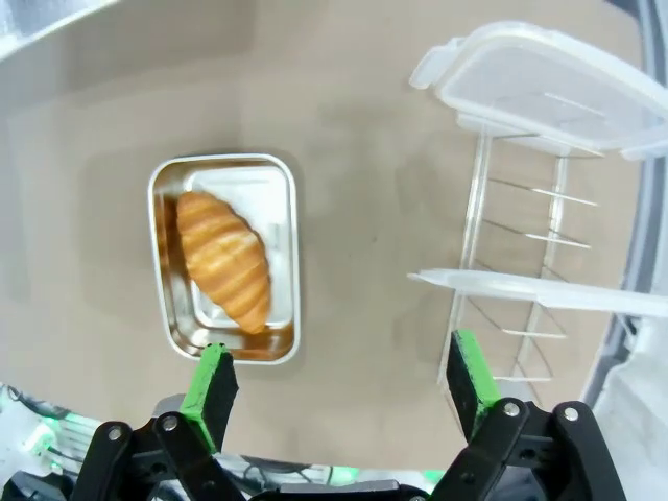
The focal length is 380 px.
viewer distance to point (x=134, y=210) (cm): 35.6
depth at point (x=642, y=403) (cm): 104.8
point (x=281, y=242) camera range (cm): 36.0
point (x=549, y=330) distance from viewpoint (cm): 37.5
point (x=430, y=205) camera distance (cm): 34.6
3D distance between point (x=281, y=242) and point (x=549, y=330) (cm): 30.6
